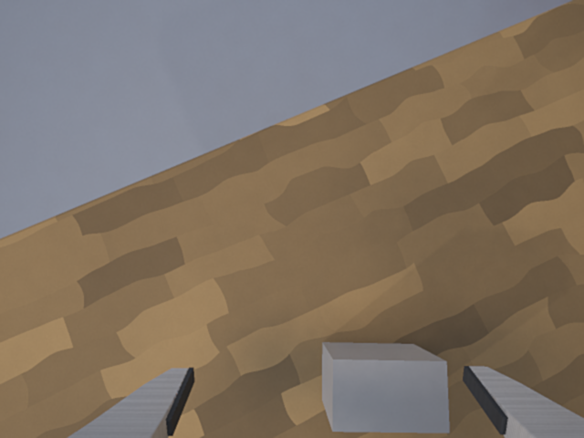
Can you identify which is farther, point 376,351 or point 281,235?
point 281,235

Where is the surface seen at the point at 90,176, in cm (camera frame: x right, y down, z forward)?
(-62.6, -13.2, 111.6)

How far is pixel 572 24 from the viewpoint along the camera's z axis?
0.833 feet

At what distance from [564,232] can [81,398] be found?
31.2 cm

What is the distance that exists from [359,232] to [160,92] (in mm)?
1131

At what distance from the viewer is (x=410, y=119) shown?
23.9cm

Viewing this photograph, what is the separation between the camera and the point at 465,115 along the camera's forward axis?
241 mm

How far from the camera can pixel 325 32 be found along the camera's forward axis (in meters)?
1.217

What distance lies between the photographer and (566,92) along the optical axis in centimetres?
24.6

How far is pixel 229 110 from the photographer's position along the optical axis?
3.817 feet

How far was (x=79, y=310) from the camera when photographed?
0.214 meters

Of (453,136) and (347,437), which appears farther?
(453,136)

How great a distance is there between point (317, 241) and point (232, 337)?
0.077 m

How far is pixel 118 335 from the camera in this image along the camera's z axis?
0.213 metres

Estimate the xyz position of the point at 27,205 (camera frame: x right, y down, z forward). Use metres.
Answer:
(-0.807, -0.040, 1.096)

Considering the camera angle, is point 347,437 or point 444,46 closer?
point 347,437

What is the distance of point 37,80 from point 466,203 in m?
1.386
